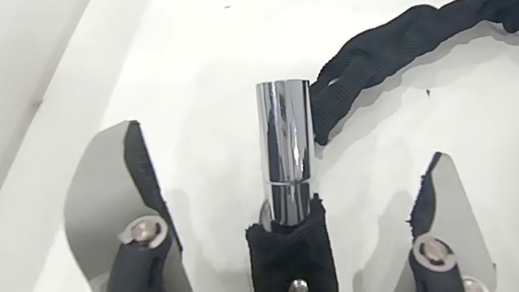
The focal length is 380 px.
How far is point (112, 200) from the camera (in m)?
0.092
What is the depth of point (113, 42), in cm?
19.1
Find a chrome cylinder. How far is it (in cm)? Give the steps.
Position in the image: (283, 102)
Endpoints: (282, 81), (293, 226)
Span in pixels = √((293 - 282)² + (226 - 81)²) = 145 px
Physical span ≈ 4.7 cm
Distance from the camera = focal length · physical span / span in pixels = 380 · 4.7 / 145 = 12.3 cm
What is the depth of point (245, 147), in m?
0.166
